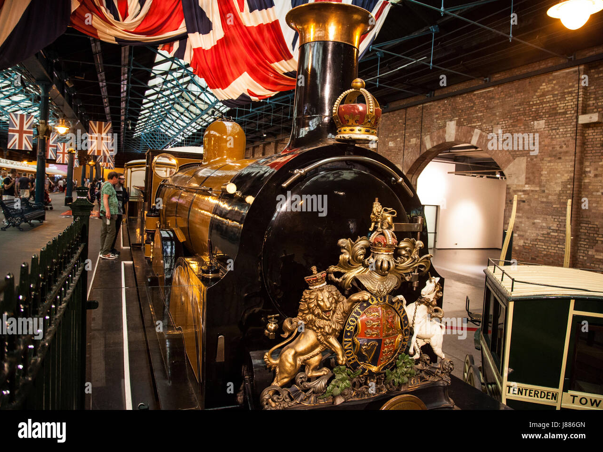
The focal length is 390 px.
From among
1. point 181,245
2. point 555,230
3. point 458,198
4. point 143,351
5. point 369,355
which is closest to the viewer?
point 369,355

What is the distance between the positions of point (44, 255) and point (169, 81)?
50.5 feet

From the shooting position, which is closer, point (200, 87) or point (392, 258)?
point (392, 258)

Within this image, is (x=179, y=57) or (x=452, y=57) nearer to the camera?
(x=179, y=57)

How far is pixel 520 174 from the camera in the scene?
8.94 metres

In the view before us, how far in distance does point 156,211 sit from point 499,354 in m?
5.38

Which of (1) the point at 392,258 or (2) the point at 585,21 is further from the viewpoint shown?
(2) the point at 585,21

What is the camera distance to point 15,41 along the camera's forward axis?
13.8 ft

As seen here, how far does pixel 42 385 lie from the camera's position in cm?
138

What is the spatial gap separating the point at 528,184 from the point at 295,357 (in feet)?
27.8

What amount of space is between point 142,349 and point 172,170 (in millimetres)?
5016

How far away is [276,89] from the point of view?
543 cm

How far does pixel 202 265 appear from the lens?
2.86m

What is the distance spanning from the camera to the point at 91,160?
81.0 ft

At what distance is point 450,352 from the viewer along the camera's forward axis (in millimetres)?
5019

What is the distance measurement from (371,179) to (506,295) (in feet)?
5.35

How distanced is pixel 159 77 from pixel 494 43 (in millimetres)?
13576

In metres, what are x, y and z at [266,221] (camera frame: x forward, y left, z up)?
(2.46, 0.23, 0.03)

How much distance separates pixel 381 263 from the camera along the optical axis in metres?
2.38

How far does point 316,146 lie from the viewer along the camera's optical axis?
105 inches

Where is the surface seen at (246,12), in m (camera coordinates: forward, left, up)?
(5.02, 0.71, 2.76)

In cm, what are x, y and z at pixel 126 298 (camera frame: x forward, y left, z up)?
(275, 124, -51)

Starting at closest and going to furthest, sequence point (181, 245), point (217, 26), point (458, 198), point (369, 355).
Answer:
point (369, 355)
point (181, 245)
point (217, 26)
point (458, 198)
